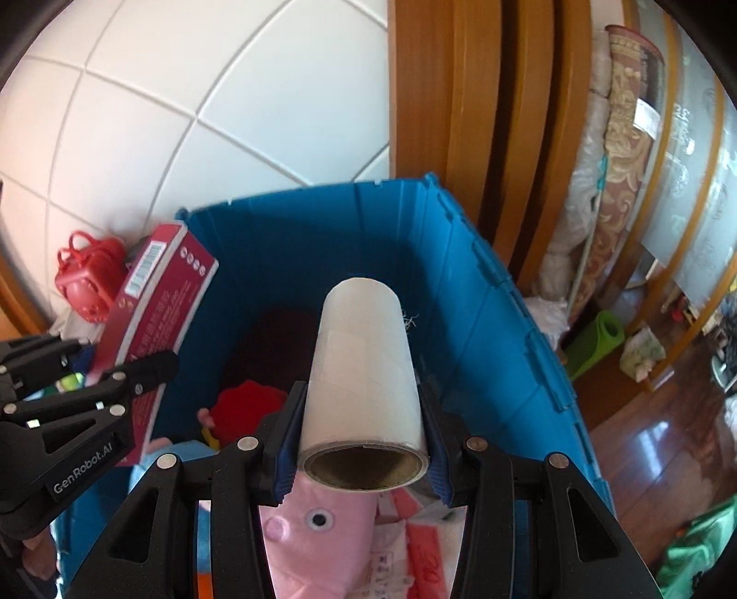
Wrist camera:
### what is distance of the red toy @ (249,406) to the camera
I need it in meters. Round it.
Seen from the camera, the red toy @ (249,406) lies at a depth of 0.28 m.

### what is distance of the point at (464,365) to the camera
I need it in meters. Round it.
Seen from the camera, the point at (464,365) lies at a depth of 0.30 m.

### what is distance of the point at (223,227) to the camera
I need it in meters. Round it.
Seen from the camera, the point at (223,227) lies at a depth of 0.41 m.

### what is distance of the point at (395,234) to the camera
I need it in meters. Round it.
Seen from the camera, the point at (395,234) lies at a depth of 0.46 m.

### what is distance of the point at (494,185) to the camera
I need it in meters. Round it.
Seen from the camera, the point at (494,185) lies at a depth of 0.58 m.

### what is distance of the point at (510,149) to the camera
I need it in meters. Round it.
Seen from the camera, the point at (510,149) lies at a depth of 0.50 m.

